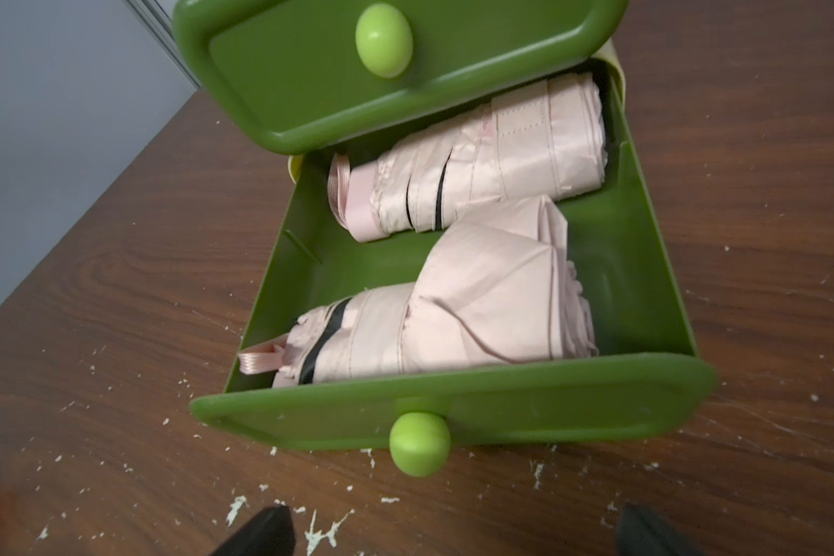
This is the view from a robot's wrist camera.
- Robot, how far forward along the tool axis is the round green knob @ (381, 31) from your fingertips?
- around 11.8 centimetres
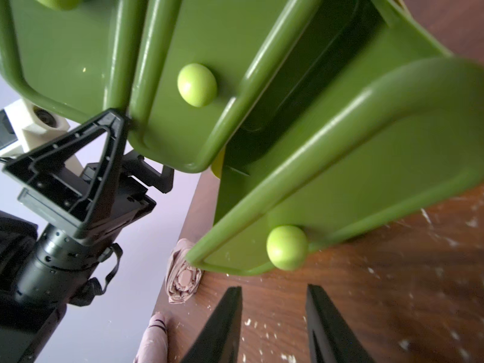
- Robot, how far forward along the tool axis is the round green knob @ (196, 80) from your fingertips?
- around 7.4 centimetres
